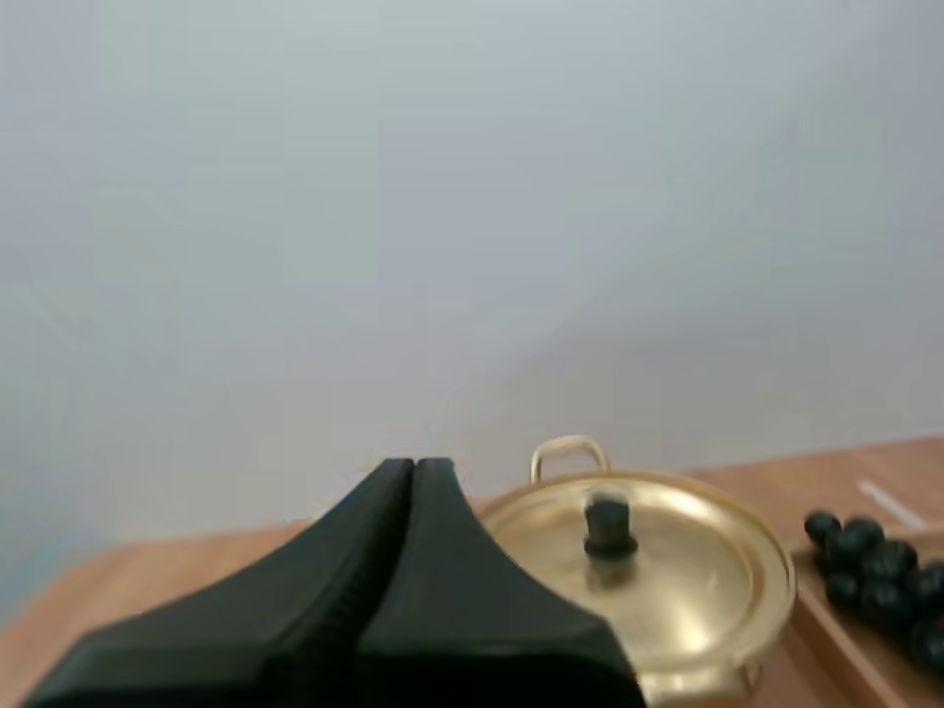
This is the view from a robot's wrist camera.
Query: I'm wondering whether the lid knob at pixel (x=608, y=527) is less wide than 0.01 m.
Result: No.
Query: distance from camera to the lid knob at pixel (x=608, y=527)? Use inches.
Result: 11.2
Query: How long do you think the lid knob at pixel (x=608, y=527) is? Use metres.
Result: 0.031
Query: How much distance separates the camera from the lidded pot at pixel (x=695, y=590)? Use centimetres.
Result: 26.5
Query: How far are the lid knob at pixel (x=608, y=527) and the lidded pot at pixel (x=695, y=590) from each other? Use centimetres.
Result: 4.8
